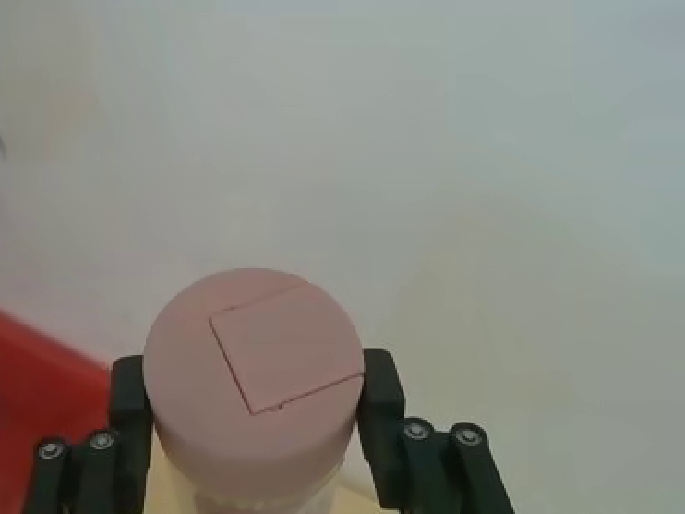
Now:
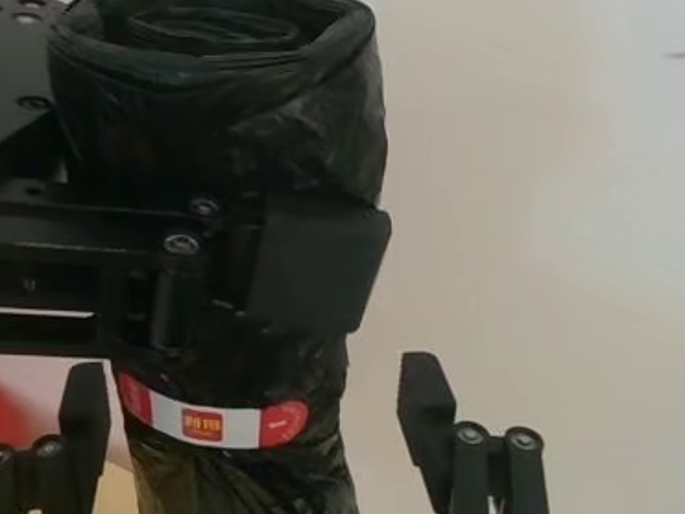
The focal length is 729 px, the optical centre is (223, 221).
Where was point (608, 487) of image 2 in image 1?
[656, 407]
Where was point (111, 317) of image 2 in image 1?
moved
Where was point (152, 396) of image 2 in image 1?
moved
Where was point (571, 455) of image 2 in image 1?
[620, 381]
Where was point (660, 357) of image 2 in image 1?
out of view
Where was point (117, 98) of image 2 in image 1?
moved
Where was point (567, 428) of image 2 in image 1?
[614, 355]
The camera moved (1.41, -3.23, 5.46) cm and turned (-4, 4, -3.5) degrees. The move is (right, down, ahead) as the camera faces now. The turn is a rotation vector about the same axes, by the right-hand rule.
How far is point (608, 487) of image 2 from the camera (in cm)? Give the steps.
Match in image 1: (656, 407)
Lens distortion: small
Without the rotation = (656, 407) rotated by (4, -4, 3.5) degrees = (574, 371)
Parallax in y = 371 − 487 = -116 px
Pixels from centre = 371 − 221 = 150 px
Depth = (focal length × move down − pixels from centre × move ahead) ÷ parallax = (729 × (-3.23) − 150 × 5.46) ÷ (-116) = (-2354.67 − 819) ÷ (-116) = -3173.67 ÷ (-116) = 27.4 cm
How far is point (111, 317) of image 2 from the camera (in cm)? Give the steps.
Match in image 1: it moved, so can't triangulate
Estimated depth ≈ 9.5 cm
